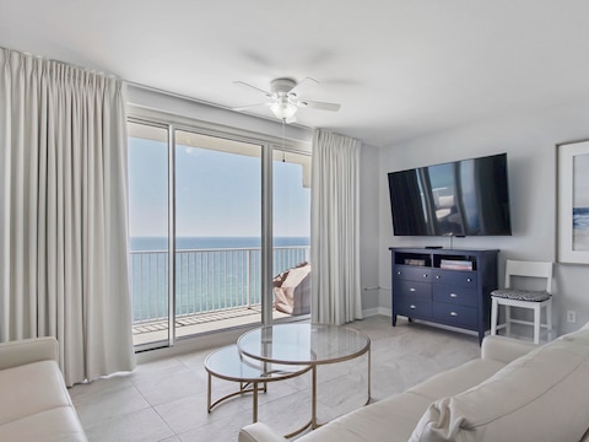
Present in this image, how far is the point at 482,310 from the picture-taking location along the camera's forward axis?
354 cm

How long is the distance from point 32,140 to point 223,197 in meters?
1.73

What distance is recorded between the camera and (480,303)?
3.54m

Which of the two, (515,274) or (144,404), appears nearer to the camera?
(144,404)

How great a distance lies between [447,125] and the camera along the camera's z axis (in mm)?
4119

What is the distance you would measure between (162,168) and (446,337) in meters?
3.46

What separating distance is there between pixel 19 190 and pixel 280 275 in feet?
8.88

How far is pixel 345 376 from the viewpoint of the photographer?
9.48ft

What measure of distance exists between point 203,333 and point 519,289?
327 cm

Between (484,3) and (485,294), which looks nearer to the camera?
(484,3)

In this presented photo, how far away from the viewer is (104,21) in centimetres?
221

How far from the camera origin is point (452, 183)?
13.0 feet

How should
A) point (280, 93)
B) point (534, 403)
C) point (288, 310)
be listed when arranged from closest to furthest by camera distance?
1. point (534, 403)
2. point (280, 93)
3. point (288, 310)

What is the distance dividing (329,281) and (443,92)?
247cm

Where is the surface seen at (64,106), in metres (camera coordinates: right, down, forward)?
(-1.71, -0.86, 2.82)

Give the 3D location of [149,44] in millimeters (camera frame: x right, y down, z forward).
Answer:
(-963, -1175, 2475)

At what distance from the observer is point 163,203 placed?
3.50 meters

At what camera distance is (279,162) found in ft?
14.2

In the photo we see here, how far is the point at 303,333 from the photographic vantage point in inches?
109

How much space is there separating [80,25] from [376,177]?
12.6ft

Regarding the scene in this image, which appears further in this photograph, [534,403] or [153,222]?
[153,222]

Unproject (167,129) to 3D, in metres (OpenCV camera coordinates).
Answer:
(-1.20, -0.87, 3.51)

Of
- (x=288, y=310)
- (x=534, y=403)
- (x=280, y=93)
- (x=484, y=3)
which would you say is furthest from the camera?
(x=288, y=310)
